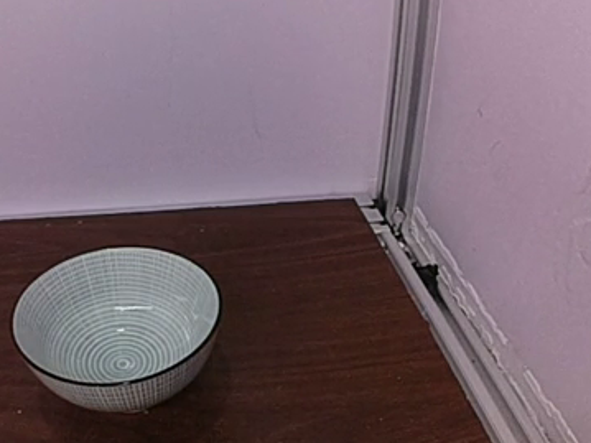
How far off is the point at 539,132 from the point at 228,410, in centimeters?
25.1 cm
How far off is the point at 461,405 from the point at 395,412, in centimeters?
4.1 cm
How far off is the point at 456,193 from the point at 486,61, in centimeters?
10.9 cm
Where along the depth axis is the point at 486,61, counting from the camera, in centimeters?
37.5 cm
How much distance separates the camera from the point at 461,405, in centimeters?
30.7 cm
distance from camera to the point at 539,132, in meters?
0.326 m
